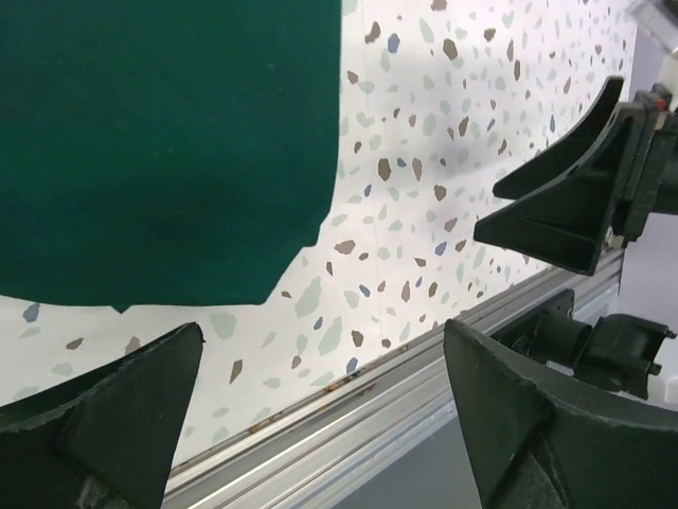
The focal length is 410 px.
### Which is the closer of the two, the surface at (660, 35) or the surface at (480, 29)?
The surface at (660, 35) sits closer.

